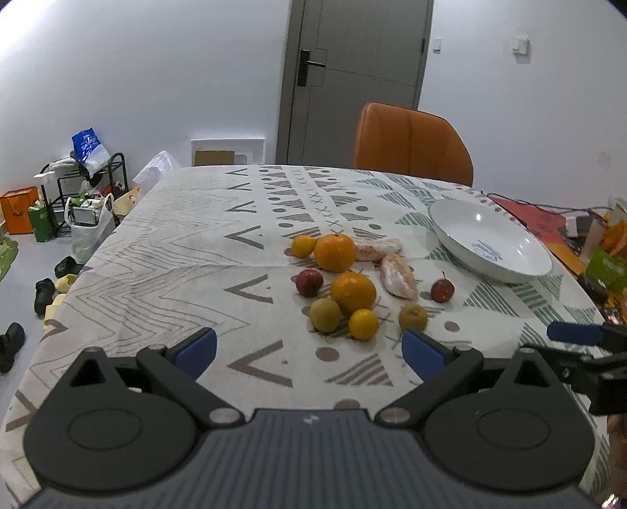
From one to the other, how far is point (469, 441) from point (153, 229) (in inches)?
14.59

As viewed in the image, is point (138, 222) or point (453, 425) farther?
point (138, 222)

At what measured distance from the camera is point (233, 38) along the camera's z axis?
1252 millimetres

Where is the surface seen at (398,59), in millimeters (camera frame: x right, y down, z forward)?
(552, -1271, 1453)

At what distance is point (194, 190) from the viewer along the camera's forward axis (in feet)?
1.44

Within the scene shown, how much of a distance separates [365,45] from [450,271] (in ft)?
5.57

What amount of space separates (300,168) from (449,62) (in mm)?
1417

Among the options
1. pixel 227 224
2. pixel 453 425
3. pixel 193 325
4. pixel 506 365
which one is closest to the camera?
pixel 453 425

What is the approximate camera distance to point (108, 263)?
0.26m

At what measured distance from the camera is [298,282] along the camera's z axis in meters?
0.26

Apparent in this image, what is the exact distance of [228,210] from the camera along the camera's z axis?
0.39 metres

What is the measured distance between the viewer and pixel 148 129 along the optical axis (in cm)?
144.7

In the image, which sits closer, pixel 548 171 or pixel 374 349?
pixel 374 349

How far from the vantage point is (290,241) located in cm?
33.3

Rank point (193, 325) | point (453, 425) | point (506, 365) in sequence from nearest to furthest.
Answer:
1. point (453, 425)
2. point (506, 365)
3. point (193, 325)

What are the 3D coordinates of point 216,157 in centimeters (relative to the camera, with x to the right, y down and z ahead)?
(-56.5, -62.5, 160.8)

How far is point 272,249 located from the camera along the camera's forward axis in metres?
0.32

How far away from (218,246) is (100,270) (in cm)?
13.7

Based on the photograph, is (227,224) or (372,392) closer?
(372,392)

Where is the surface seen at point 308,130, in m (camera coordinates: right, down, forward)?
(-0.017, -0.801, 1.655)

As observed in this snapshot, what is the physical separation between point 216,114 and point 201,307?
162.7 centimetres

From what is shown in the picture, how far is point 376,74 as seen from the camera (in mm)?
1502

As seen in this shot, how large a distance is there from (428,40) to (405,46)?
184mm
